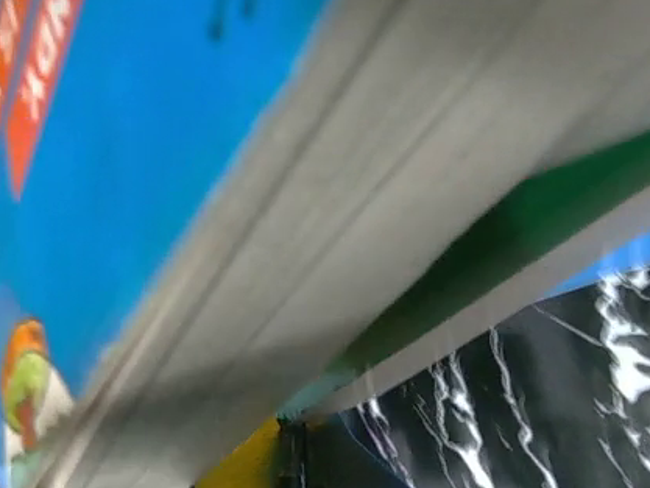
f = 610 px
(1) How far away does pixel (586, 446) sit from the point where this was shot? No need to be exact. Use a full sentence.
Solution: Pixel (586, 446) is at a depth of 26 cm.
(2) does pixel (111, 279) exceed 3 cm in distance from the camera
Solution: yes
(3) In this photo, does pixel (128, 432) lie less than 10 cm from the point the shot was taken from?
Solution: yes
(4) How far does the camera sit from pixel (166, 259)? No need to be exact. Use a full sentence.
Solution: The distance from the camera to pixel (166, 259) is 6 cm.
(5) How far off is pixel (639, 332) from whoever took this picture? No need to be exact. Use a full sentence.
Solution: Seen from the camera, pixel (639, 332) lies at a depth of 23 cm.
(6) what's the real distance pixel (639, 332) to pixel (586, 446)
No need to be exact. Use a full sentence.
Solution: From pixel (639, 332) to pixel (586, 446) it is 6 cm.
